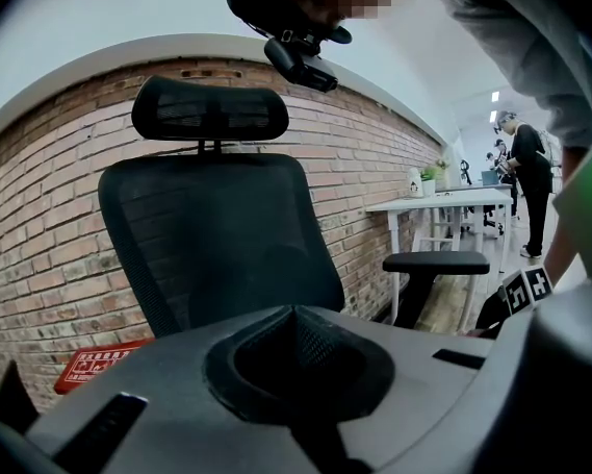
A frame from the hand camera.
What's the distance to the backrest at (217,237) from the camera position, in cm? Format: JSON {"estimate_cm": 35.1}
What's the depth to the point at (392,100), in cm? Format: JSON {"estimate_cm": 102.4}
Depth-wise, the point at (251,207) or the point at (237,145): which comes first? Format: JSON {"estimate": "point at (251,207)"}
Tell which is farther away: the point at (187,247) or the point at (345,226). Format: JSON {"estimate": "point at (345,226)"}
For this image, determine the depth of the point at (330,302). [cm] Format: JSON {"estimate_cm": 47.0}
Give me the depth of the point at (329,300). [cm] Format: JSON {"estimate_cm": 46.8}
